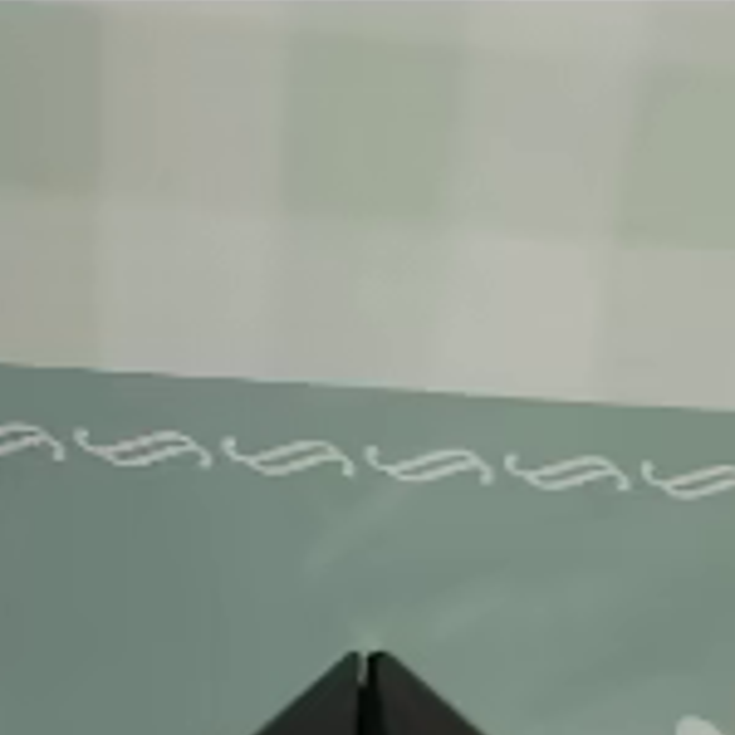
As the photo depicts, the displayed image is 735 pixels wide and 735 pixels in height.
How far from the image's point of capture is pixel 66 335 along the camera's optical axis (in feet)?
0.90

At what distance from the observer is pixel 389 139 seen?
27.2cm

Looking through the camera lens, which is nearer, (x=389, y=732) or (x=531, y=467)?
(x=389, y=732)

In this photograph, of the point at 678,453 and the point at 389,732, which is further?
the point at 678,453

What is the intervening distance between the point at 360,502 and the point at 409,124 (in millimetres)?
95

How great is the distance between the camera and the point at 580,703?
1.019 feet

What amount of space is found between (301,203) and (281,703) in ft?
0.45

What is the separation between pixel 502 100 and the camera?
10.71 inches

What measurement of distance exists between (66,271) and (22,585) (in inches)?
3.30

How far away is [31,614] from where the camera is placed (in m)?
0.29

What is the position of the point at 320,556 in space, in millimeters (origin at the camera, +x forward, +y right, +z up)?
(295, -12, -50)

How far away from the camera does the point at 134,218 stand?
27.1cm

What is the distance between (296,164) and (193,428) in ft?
0.23

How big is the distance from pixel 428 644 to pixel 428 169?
0.13m

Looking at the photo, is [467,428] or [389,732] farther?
[467,428]

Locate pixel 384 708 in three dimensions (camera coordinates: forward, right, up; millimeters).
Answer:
(163, 3, -51)

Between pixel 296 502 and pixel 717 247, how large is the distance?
0.408 ft

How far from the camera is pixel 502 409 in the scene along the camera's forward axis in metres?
0.29

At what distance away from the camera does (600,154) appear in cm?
27.7

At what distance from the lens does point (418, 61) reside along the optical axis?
0.27m

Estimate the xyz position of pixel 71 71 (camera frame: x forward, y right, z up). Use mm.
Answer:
(261, -67, 67)
